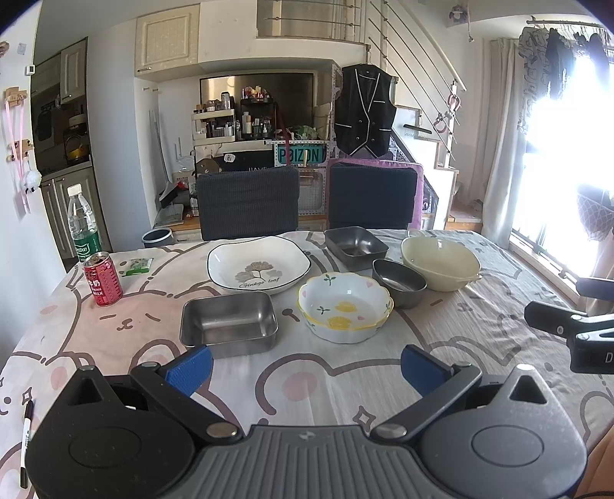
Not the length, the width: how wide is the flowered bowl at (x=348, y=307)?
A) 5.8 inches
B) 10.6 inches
A)
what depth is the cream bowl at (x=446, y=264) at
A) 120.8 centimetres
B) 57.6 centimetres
B)
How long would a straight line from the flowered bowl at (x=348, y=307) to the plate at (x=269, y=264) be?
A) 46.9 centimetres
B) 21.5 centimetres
B)
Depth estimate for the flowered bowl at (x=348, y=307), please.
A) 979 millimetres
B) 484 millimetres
B)
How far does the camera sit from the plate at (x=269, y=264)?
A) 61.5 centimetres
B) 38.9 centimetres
A)
